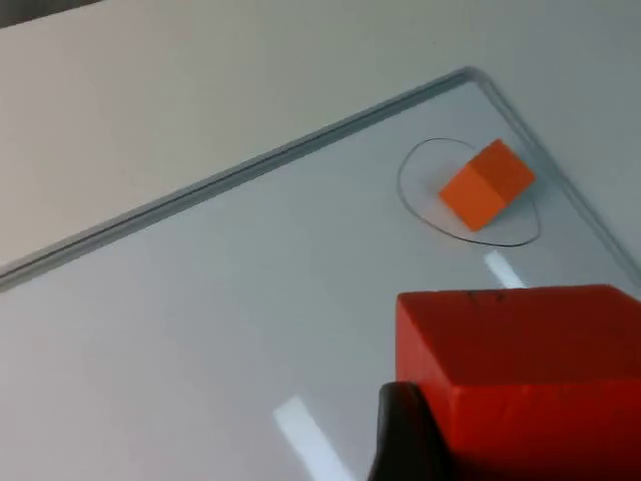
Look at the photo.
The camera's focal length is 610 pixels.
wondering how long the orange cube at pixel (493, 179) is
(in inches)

2.8 inches

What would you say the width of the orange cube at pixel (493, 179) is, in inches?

1.9 inches

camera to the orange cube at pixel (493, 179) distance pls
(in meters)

0.521 meters

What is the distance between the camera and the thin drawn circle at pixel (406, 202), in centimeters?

55.2 centimeters

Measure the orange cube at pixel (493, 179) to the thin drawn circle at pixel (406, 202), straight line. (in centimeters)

7.8 centimeters

